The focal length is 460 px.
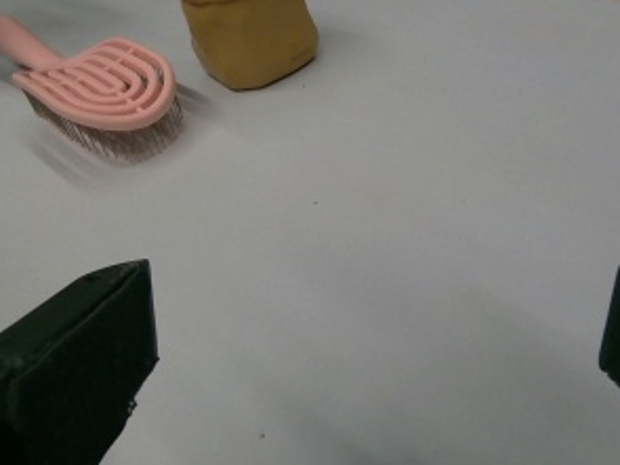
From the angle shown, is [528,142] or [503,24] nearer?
[528,142]

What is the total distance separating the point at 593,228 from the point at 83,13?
0.486m

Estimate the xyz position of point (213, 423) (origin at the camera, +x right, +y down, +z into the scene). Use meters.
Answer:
(-0.033, 0.067, 0.159)

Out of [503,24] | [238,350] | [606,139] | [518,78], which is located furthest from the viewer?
[503,24]

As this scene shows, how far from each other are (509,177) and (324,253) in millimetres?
97

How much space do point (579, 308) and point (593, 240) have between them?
0.118 ft

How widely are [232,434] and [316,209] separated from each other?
108 mm

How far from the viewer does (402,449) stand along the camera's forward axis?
14.2cm

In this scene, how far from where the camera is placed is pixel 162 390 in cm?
17.1

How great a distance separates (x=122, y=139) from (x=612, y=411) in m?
0.272

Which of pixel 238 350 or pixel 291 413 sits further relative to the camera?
pixel 238 350

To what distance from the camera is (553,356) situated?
153mm

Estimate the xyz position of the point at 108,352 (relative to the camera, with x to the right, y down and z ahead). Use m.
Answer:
(-0.032, 0.019, 0.073)

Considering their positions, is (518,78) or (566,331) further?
(518,78)

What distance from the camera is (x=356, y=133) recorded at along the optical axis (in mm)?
259

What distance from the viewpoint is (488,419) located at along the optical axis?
0.143m

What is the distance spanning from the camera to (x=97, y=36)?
413 millimetres

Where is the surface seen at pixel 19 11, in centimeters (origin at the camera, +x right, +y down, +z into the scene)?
(-30.1, -23.0, 49.1)

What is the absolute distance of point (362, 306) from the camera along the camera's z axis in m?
0.181

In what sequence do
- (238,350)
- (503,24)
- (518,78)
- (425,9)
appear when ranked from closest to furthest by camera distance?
(238,350) → (518,78) → (503,24) → (425,9)

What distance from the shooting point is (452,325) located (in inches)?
6.62

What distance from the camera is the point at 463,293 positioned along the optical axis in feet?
0.579

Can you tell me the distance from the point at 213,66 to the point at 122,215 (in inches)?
4.77
